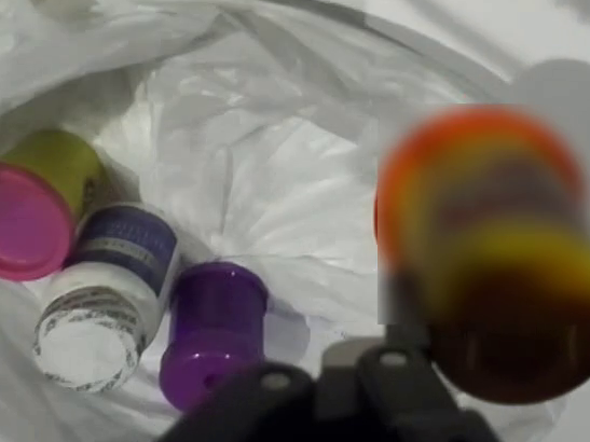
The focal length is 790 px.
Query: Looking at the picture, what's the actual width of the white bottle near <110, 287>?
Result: 4.3 centimetres
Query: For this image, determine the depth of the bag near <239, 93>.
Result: 30.7 centimetres
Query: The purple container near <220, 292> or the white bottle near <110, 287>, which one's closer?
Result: the white bottle
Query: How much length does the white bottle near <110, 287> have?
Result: 8.3 centimetres
